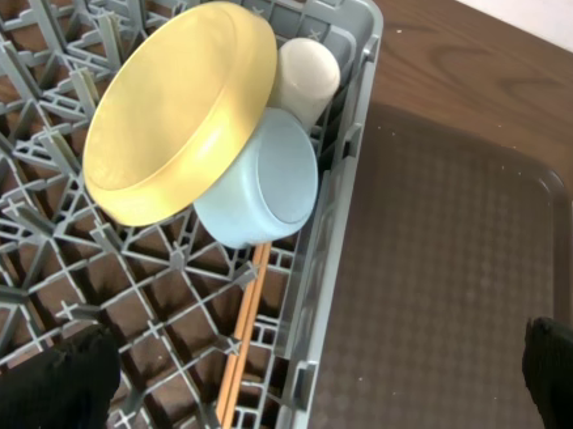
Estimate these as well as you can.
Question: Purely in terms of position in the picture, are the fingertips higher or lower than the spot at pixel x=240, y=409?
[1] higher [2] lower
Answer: [1]

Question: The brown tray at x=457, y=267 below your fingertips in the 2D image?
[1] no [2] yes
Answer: [1]

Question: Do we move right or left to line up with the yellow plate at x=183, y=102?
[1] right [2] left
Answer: [2]

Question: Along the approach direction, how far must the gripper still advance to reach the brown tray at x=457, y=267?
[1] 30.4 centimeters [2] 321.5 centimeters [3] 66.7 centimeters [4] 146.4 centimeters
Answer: [1]

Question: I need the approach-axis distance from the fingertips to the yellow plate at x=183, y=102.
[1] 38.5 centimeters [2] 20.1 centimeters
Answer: [2]

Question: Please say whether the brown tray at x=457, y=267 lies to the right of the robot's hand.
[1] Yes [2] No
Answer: [1]

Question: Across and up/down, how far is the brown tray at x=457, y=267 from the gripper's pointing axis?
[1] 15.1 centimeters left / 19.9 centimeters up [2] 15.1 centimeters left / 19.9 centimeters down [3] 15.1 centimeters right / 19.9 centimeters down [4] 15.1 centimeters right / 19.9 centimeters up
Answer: [3]

